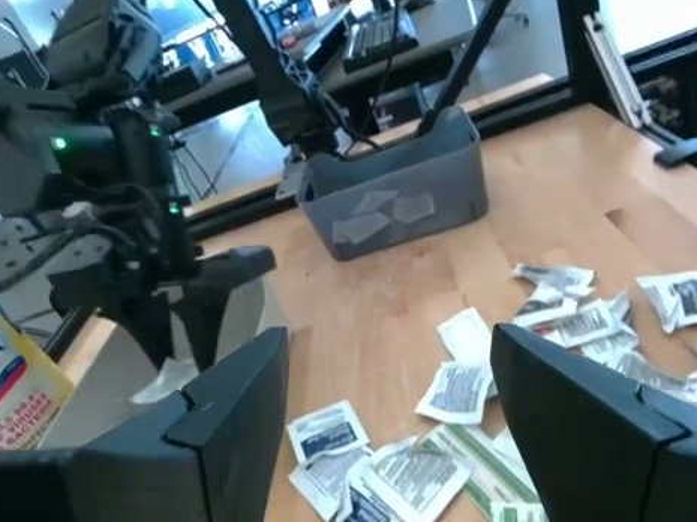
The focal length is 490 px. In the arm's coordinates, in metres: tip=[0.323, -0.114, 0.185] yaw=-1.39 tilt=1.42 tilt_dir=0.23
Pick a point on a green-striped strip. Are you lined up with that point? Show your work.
Green-striped strip: pixel (478, 449)
Spot straight below the gripper: below the picture
Offset right in the picture ~ 0.012 m
Offset up in the picture ~ 0.107 m
Picture right, in the arm's axes = (cos(yaw), sin(yaw)) = (cos(-1.39), sin(-1.39)) = (0.180, -0.984)
Picture up, in the arm's axes = (-sin(yaw), cos(yaw)) = (0.984, 0.180)
Move = offset right * picture right + offset up * picture up = 0.012 * (0.180, -0.984) + 0.107 * (0.984, 0.180) = (0.107, 0.007) m
New position = tip + move = (0.323, -0.114) + (0.107, 0.007) = (0.430, -0.107) m
Distance to move = sqrt(0.107**2 + 0.007**2) = 0.107 m
Lined up (within 0.02 m)? 0.107 >= 0.02, so no
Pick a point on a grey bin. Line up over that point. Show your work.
Grey bin: pixel (382, 200)
Spot straight below the gripper: below the picture
Offset right in the picture ~ -0.008 m
Offset up in the picture ~ 0.367 m
Picture right, in the arm's axes = (cos(yaw), sin(yaw)) = (cos(-1.39), sin(-1.39)) = (0.180, -0.984)
Picture up, in the arm's axes = (-sin(yaw), cos(yaw)) = (0.984, 0.180)
Move = offset right * picture right + offset up * picture up = -0.008 * (0.180, -0.984) + 0.367 * (0.984, 0.180) = (0.360, 0.074) m
New position = tip + move = (0.323, -0.114) + (0.360, 0.074) = (0.683, -0.040) m
Distance to move = sqrt(0.360**2 + 0.074**2) = 0.368 m
Lined up before moving (within 0.02 m)? 0.368 >= 0.02, so no
